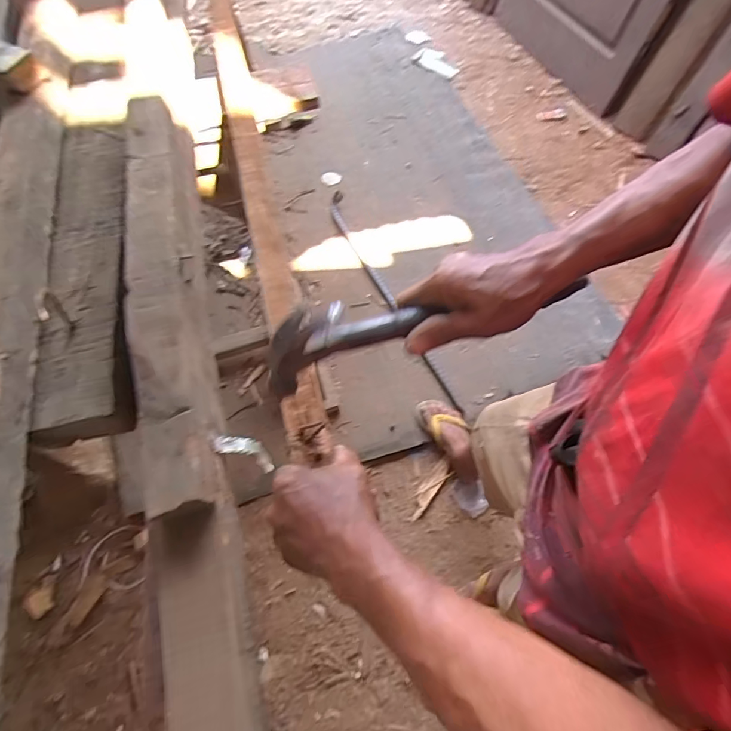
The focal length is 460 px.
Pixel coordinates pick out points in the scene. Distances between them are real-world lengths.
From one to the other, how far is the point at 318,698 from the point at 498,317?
102.7 cm

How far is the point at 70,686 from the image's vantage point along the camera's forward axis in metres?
1.054

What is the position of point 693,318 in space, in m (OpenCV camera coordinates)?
(0.180, -0.026, 0.244)

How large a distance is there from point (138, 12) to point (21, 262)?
49.5 cm

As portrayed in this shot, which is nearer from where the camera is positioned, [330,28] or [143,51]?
[143,51]

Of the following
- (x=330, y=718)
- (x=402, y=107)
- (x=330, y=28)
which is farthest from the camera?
(x=330, y=28)

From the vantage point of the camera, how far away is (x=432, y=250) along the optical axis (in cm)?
158.5

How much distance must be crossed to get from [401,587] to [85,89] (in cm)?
78.5

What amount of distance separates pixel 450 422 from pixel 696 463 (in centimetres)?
103.6

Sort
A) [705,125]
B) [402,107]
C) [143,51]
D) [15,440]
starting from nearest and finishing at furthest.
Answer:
1. [15,440]
2. [143,51]
3. [705,125]
4. [402,107]

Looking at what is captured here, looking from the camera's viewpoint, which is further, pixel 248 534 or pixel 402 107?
pixel 402 107

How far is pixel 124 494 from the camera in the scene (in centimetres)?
119.3

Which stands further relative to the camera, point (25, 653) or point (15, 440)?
point (25, 653)

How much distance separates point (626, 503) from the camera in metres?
0.268

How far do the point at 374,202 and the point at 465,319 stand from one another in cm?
139.7

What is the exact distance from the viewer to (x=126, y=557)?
116.3 centimetres

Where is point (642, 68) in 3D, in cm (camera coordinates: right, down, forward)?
(103.2, -110.2, 164.7)

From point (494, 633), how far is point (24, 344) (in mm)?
512

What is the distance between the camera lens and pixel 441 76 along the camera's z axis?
2.017 metres

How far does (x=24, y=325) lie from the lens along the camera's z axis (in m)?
0.496

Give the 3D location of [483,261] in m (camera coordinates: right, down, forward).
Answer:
(0.100, -0.088, 0.383)

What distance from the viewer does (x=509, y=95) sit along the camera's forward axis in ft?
6.346

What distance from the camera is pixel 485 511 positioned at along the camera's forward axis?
1185mm
